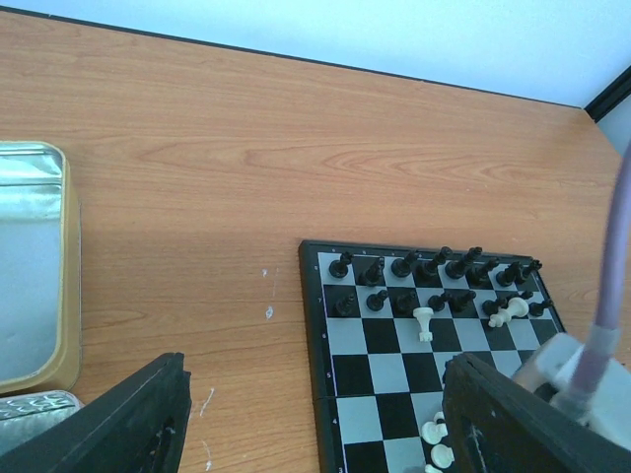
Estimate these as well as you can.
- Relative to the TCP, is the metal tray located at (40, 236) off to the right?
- No.
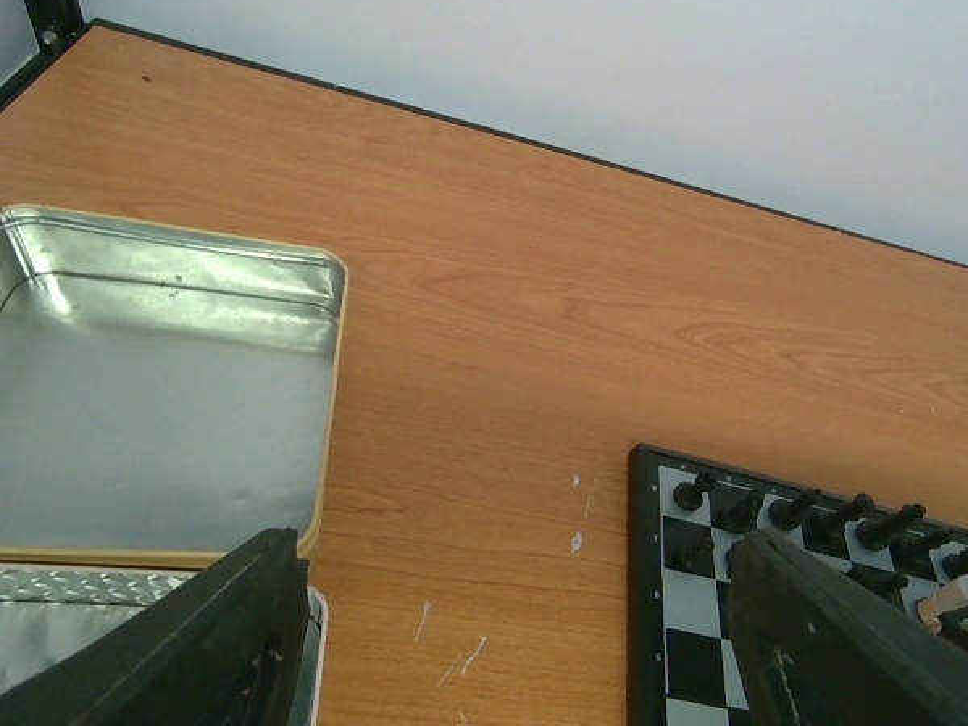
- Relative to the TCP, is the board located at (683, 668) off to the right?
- Yes.
